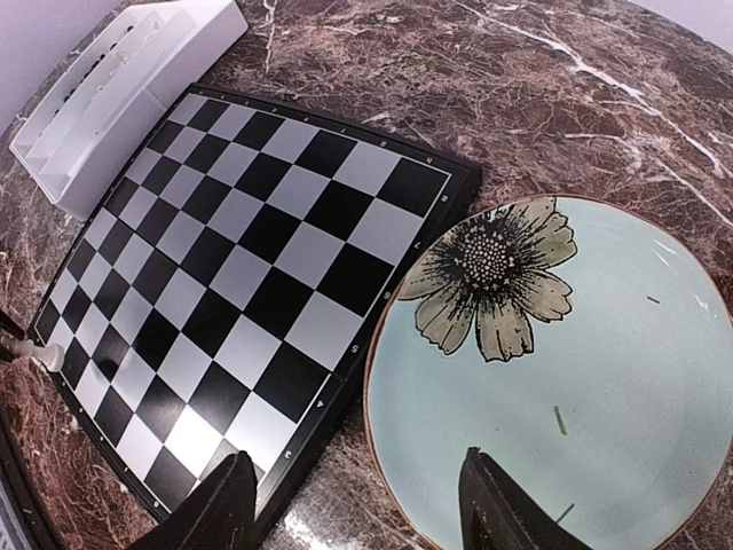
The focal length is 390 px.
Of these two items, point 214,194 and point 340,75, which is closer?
point 214,194

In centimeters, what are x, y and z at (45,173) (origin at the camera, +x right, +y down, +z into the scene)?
(-33.2, -10.9, 31.8)

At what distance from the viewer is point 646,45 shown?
23.5 cm

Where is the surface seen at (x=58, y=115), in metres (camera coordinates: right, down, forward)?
(-0.367, -0.198, 0.360)

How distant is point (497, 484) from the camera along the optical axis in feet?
0.246

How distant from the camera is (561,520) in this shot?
0.145 m

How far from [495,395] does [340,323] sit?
86 millimetres

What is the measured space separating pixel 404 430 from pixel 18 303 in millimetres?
407

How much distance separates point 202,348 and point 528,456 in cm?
18.6

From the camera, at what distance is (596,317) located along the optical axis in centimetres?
17.6

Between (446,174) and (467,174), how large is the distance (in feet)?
0.041

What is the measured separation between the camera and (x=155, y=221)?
0.262 meters

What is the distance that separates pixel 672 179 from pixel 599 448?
17.8 cm

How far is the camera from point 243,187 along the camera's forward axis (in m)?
0.250

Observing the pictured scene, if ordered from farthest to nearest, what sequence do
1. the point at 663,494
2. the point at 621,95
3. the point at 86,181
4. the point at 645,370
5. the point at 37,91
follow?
the point at 37,91
the point at 86,181
the point at 621,95
the point at 645,370
the point at 663,494

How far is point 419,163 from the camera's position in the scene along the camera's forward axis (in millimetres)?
223

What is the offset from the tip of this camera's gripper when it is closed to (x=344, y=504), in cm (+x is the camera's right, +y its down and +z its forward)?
(-0.7, 6.8, 8.9)

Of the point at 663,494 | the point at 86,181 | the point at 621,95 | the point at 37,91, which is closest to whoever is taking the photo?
the point at 663,494

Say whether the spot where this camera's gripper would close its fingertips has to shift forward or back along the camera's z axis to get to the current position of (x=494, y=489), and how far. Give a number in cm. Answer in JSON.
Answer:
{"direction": "back", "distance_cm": 1.9}

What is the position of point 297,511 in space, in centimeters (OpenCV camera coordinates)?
(-3.2, 12.9, 18.6)

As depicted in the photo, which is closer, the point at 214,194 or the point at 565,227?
the point at 565,227

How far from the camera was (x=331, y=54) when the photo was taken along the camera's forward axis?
30.5 cm

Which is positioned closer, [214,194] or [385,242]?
[385,242]

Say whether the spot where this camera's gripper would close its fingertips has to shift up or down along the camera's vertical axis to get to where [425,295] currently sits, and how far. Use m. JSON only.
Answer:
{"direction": "up", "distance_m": 0.042}

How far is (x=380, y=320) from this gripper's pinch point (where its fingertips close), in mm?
101

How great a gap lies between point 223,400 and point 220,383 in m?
0.010

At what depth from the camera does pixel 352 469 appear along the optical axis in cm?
18.9
